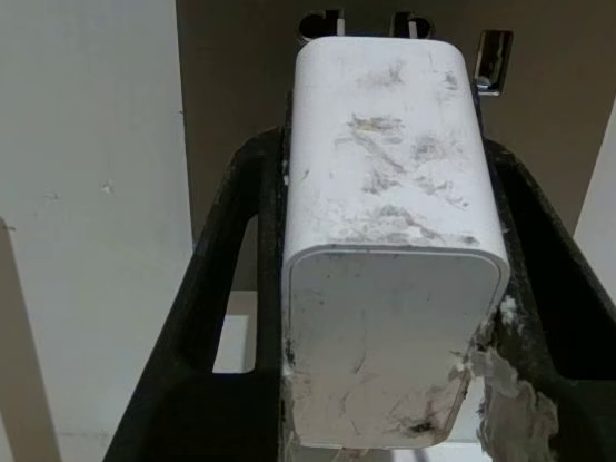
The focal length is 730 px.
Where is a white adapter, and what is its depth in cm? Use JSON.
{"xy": [393, 258], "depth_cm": 8.9}
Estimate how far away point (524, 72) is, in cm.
13.5
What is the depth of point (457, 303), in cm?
9.4
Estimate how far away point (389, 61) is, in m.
0.110
